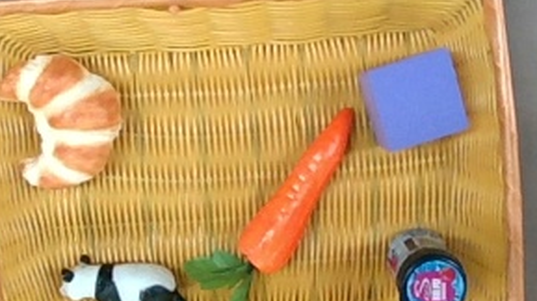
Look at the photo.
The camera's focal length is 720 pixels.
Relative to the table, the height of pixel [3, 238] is 40 millimeters.
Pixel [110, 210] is 0 millimeters above the table.
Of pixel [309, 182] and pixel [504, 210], pixel [504, 210] is higher.
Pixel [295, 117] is 0 millimeters above the table.
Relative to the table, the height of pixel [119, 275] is 27 millimeters.
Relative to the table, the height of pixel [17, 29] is 38 millimeters.
